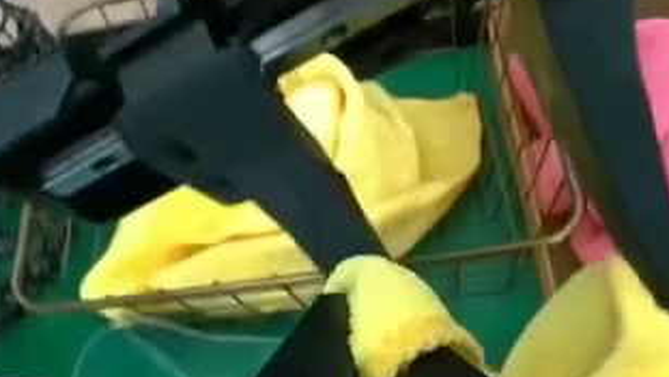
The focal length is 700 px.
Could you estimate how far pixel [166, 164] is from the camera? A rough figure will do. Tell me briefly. Depth: 15 centimetres.
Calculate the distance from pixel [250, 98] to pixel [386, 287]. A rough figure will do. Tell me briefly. I get 6 centimetres.
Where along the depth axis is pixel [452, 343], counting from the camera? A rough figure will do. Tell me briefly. Roughly 9 centimetres.
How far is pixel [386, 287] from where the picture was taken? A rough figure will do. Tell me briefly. Close to 10 centimetres.
